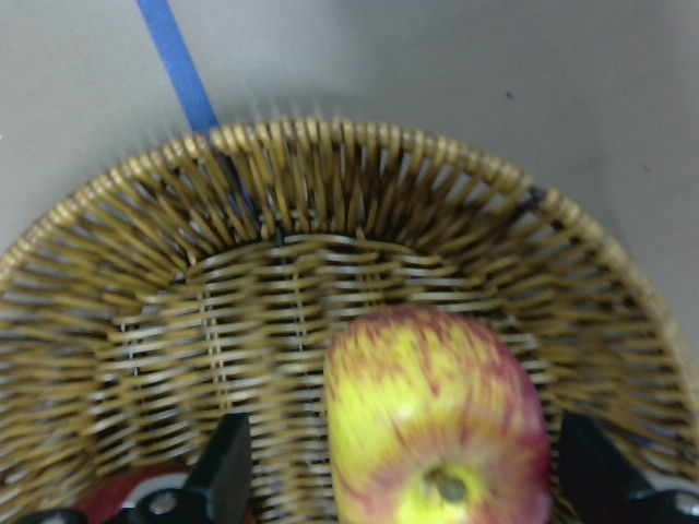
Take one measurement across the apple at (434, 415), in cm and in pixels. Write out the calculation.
Physical size ~ 5.4 cm
Edge pixels: (328, 415), (542, 415)
Size in pixels = 542 - 328 = 214 px
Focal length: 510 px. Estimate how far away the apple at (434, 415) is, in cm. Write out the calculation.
Depth = focal length * physical size / size in pixels = 510 * 5.4 / 214 = 12.9 cm
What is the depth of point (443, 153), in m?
0.137
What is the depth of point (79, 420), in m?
0.186
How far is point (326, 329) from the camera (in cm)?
18.4
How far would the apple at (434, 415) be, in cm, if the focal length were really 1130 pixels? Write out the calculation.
Depth = focal length * physical size / size in pixels = 1130 * 5.4 / 214 = 28.5 cm
